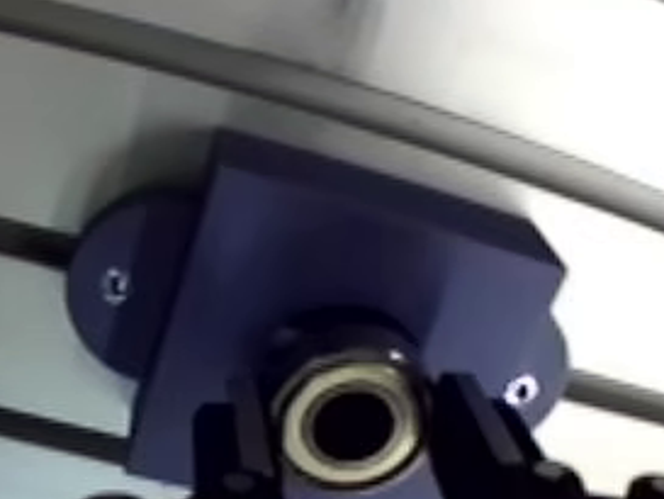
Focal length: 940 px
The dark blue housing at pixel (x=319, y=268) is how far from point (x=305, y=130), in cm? ~3.3 cm
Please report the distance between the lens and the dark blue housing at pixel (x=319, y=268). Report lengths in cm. ~18.2 cm
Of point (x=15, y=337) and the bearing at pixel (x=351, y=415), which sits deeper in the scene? point (x=15, y=337)
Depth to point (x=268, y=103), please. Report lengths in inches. ~7.6 in
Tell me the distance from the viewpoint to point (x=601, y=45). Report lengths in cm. ~19.4 cm
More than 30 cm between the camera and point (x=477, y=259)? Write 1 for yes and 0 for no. 0
